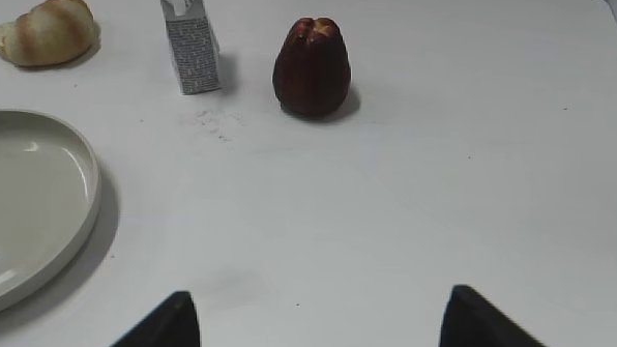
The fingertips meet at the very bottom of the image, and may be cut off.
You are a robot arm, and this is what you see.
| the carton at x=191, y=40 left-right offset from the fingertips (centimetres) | left 12 |
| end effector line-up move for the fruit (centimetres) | left 0 and up 1 |
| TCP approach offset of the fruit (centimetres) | 39 |
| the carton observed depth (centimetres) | 49 |
